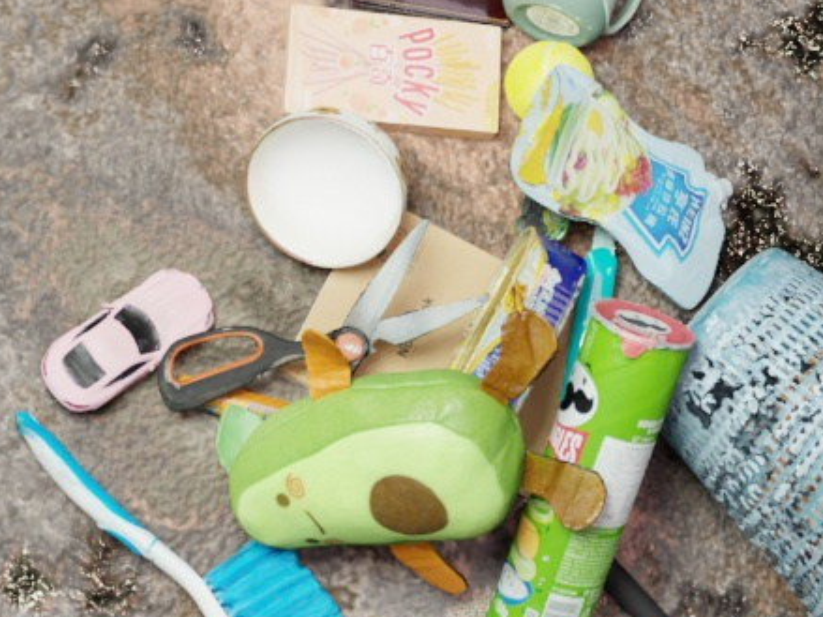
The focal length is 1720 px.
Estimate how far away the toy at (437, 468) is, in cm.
108.3
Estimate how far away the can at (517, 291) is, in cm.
119.2
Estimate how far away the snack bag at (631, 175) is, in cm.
124.4
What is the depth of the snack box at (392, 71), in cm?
125.5
